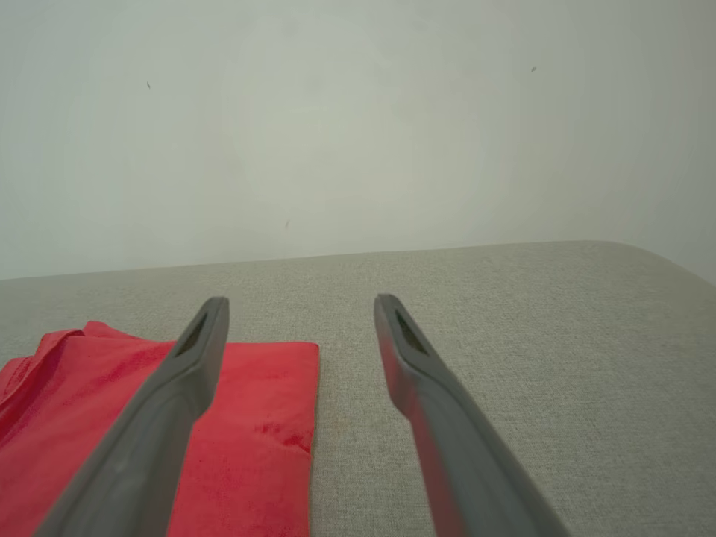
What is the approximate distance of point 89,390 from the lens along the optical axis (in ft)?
0.70

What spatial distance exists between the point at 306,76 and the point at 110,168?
370mm

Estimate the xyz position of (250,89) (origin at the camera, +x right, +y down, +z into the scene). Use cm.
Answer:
(-16.4, -27.2, 55.6)

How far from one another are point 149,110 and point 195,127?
3.10 inches

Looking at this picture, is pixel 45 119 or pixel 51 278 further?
pixel 45 119

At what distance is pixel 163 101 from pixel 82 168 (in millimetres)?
199

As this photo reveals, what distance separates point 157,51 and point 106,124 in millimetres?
150

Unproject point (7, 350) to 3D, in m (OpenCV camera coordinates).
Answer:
(-0.339, 0.078, 0.303)

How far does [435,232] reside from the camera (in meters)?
0.64

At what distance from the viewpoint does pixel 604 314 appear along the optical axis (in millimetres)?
330

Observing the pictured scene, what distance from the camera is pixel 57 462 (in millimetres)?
169

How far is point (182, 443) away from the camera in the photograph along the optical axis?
6.9 cm

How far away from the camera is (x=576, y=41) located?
540 millimetres

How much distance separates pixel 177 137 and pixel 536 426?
2.035ft

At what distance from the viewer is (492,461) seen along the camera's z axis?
6.4 cm

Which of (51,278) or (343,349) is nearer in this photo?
(343,349)

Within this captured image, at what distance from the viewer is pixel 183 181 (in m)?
0.60

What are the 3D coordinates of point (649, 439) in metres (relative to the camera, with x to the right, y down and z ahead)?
(0.167, 0.098, 0.215)

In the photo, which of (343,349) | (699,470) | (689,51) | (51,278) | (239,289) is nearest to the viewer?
(699,470)

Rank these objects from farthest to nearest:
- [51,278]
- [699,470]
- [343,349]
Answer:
[51,278] > [343,349] > [699,470]

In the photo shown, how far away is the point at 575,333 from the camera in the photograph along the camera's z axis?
304mm

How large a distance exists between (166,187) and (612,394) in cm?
65.5

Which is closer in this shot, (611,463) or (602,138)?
(611,463)
